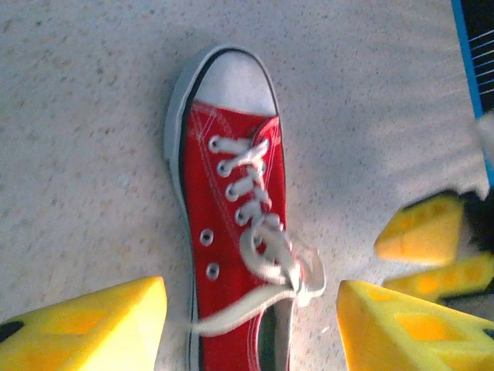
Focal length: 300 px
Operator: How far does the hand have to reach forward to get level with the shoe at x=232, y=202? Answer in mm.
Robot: 93
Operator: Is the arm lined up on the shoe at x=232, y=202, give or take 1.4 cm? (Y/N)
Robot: N
